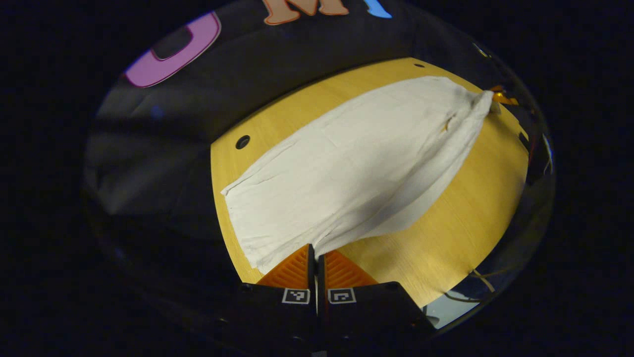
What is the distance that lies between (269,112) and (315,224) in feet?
1.205

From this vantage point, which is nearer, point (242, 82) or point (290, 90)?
point (242, 82)

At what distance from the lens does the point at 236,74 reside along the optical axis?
0.267 m

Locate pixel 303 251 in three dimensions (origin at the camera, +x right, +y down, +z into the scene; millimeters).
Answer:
(-11, 68, 123)

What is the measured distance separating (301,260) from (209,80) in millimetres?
443

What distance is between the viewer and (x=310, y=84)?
408mm

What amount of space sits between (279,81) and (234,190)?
34.9 cm

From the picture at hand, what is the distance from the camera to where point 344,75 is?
394mm

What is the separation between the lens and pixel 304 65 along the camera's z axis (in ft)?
1.106

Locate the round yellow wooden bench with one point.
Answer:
(460, 223)

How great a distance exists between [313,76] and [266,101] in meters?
0.170

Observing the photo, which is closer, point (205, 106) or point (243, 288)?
point (243, 288)

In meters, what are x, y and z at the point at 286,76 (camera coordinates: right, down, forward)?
(-0.084, -0.335, 0.350)

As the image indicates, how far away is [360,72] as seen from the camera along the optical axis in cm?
38.6

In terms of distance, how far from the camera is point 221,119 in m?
0.361

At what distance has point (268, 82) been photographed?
33.9cm

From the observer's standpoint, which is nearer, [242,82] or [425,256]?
[425,256]

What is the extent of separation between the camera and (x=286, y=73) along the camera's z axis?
0.341m
